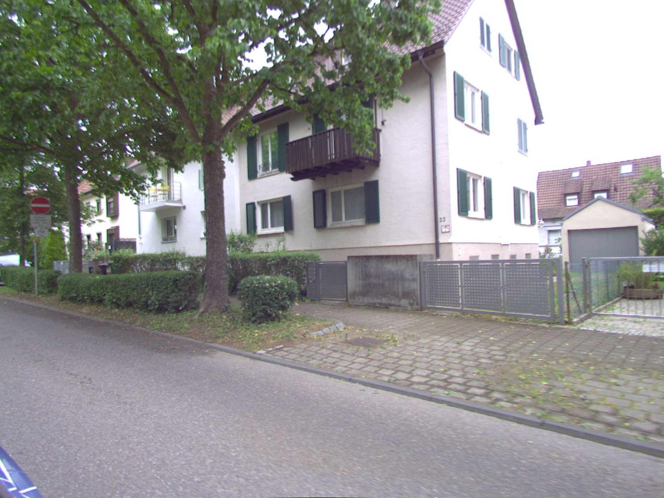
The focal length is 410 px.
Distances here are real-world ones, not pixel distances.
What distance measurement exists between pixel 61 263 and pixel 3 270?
9455mm

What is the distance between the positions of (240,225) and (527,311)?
1325 centimetres

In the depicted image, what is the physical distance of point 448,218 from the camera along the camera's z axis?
11916mm

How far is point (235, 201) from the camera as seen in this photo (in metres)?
18.3

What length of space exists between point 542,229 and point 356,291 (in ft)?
38.1

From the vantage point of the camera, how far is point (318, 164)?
13.6 meters

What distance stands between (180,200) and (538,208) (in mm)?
17108

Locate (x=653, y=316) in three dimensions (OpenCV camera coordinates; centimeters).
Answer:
(583, 119, 764)

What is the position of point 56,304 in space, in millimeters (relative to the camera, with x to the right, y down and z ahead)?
(-7945, 1565, 11769)

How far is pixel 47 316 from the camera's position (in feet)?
33.4

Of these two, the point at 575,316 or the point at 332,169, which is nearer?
the point at 575,316

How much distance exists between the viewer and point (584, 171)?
122ft

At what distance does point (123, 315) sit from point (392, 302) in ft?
20.3

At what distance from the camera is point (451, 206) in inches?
467

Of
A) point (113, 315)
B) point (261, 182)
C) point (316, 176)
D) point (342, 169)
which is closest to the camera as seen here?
point (113, 315)

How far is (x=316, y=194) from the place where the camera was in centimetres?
1520

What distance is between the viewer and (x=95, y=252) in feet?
106

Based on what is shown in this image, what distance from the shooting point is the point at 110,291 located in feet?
32.9

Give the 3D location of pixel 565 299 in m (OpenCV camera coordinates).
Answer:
(4.13, 0.86, 7.42)

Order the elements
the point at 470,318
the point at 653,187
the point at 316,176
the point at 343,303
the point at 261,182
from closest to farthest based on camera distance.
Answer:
1. the point at 470,318
2. the point at 343,303
3. the point at 316,176
4. the point at 261,182
5. the point at 653,187

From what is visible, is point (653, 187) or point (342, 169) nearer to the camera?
point (342, 169)

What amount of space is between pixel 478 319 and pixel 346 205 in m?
7.36

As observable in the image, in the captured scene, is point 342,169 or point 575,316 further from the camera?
point 342,169
